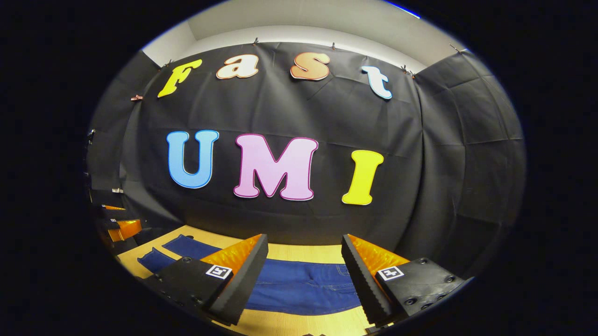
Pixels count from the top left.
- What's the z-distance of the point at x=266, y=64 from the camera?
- The camera is 20.2 inches from the point at x=266, y=64.
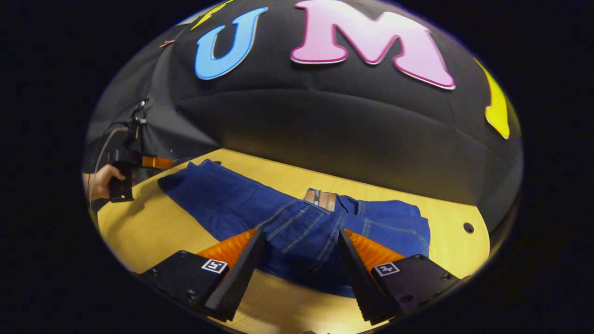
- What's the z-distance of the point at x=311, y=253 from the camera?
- The camera is 6.3 inches from the point at x=311, y=253.
